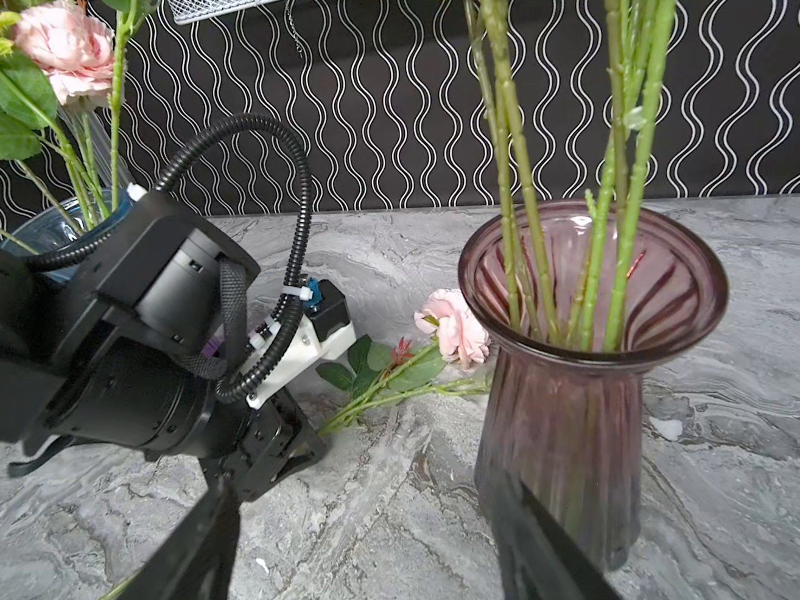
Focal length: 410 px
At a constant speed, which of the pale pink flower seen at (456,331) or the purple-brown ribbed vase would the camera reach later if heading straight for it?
The pale pink flower.

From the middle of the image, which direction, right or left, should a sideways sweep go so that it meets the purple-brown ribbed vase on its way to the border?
Right.

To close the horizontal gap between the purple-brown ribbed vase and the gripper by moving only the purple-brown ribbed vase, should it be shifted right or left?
Left.

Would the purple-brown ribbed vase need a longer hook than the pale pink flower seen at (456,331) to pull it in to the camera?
No.

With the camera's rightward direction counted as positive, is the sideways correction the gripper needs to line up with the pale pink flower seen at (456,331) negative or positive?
Positive.

